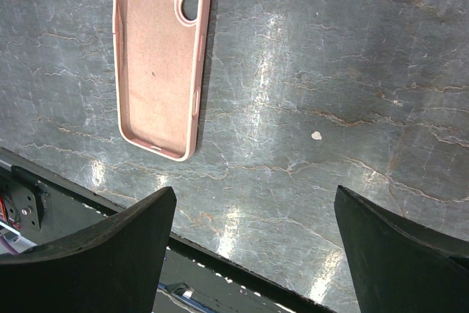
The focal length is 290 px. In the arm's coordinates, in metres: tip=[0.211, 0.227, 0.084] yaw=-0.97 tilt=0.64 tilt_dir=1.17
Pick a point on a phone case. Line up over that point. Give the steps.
Phone case: at (160, 40)
Spot straight below the gripper: (292, 150)
Error right in the picture ≈ -0.105 m
Error up in the picture ≈ 0.079 m
Picture right, in the arm's axes = (cos(yaw), sin(yaw)) = (cos(-0.97), sin(-0.97)) = (0.565, -0.825)
Picture up, in the arm's axes = (-sin(yaw), cos(yaw)) = (0.825, 0.565)
Move = error right × picture right + error up × picture up = -0.105 × (0.565, -0.825) + 0.079 × (0.825, 0.565) = (0.006, 0.131) m
Goal = tip + move = (0.211, 0.227) + (0.006, 0.131) = (0.217, 0.358) m
Length of the move = √(0.006² + 0.131²) = 0.131 m
Lined up before the move (within 0.02 m)? 0.131 ≥ 0.02, so no
